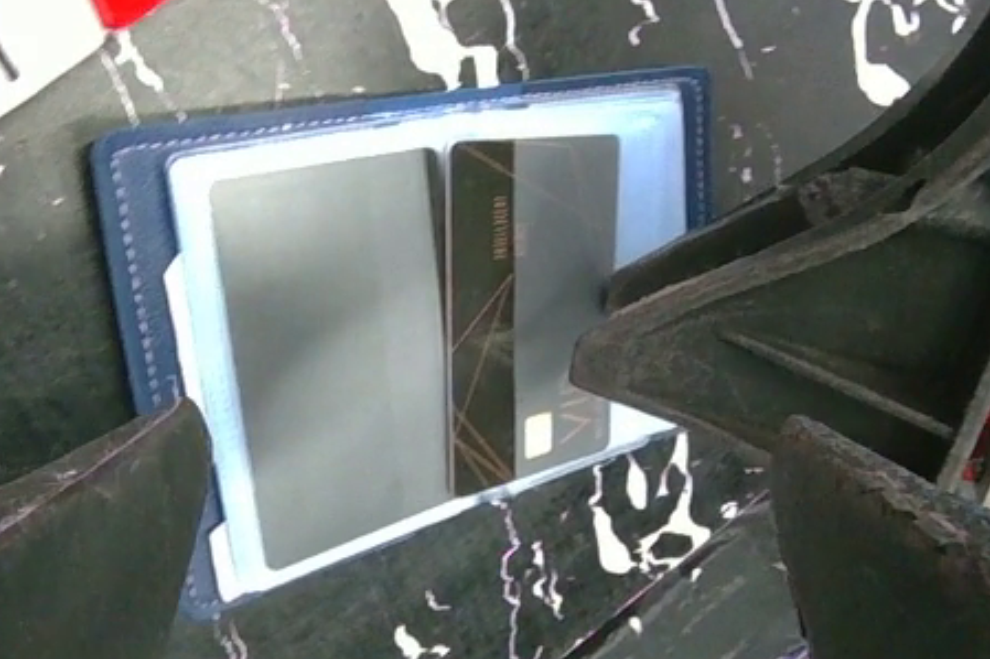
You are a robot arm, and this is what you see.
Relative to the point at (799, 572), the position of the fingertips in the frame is higher.
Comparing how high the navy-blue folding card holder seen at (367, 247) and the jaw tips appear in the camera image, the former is higher.
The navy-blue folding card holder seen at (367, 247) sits 73 mm from the gripper's fingertips.
